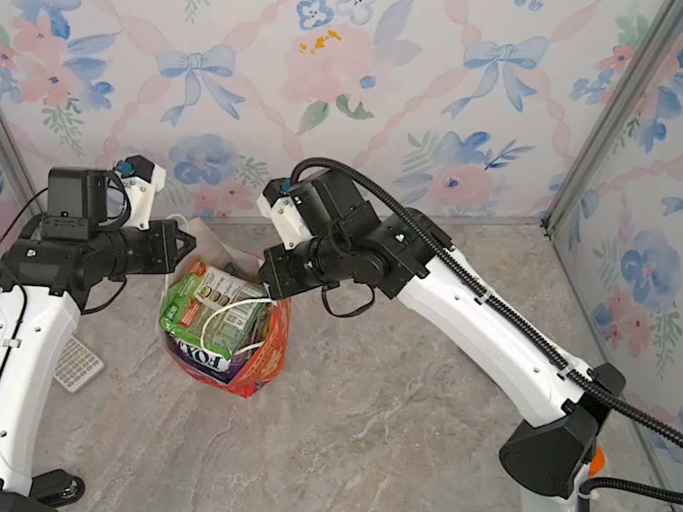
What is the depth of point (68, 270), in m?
0.504
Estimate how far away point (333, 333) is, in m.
1.046
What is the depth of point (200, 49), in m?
0.963
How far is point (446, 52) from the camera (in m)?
0.966
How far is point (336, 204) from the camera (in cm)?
55.6
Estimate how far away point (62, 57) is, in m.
0.961
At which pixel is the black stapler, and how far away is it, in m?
(57, 487), 0.806 m
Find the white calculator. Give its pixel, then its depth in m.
(78, 365), 0.982 m
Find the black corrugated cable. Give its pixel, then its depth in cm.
(442, 232), 53.5 cm
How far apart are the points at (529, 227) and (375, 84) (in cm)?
51.8
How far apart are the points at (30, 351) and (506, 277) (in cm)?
98.3
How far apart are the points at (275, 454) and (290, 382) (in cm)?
13.5
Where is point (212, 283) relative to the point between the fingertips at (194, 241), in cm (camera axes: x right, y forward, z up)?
2.3, 3.6, -6.0
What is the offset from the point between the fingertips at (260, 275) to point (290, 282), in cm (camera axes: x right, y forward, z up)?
3.8, -9.5, -0.9
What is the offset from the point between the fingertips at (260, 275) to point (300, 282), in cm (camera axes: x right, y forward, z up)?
5.0, -9.4, -1.0
